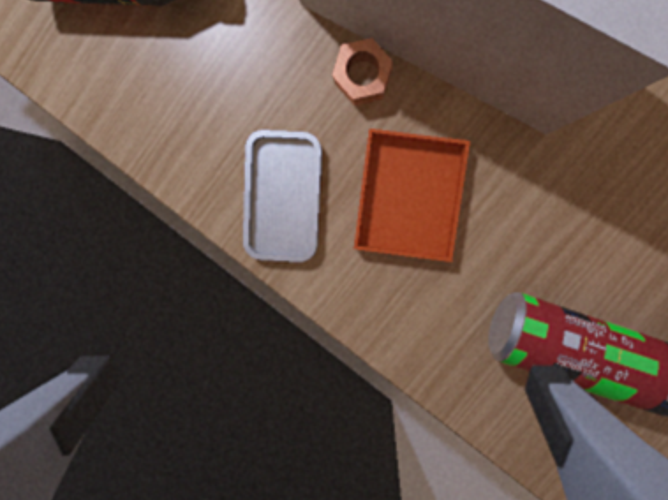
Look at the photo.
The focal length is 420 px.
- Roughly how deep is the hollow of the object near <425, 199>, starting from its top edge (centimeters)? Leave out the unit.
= 1.3
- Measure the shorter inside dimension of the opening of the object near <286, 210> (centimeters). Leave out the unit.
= 4.9
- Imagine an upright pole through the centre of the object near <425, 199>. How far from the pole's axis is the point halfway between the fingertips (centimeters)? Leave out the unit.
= 6.9
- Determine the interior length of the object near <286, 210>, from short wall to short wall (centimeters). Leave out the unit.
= 9.0
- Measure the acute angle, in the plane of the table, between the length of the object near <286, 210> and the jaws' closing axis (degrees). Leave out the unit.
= 88
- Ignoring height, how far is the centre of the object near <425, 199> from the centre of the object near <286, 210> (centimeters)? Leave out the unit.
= 9.8
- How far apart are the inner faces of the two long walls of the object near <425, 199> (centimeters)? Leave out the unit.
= 7.0
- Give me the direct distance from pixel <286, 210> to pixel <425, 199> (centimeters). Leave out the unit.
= 10.9
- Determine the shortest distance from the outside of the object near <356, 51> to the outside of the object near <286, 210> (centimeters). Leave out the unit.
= 3.9
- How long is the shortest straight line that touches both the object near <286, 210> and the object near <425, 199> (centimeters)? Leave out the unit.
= 2.9
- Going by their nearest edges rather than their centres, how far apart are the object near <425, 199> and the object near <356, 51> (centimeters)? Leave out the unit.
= 2.2
